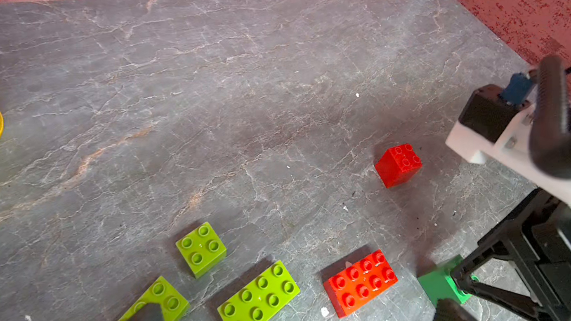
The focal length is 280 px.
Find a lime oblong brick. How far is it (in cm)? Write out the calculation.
Position in the image: (257, 301)
Edge pixels: (245, 286), (270, 318)
Size in pixels = √((270 − 245)² + (318 − 286)²) = 41 px
True size ≈ 3.2 cm
Distance from the camera = focal length × true size / size in pixels = 280 × 3.2 / 41 = 21.9 cm
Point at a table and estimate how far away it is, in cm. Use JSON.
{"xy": [248, 83], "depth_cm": 38.6}
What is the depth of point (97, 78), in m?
0.34
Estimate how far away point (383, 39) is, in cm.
52.4
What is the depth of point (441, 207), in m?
0.35
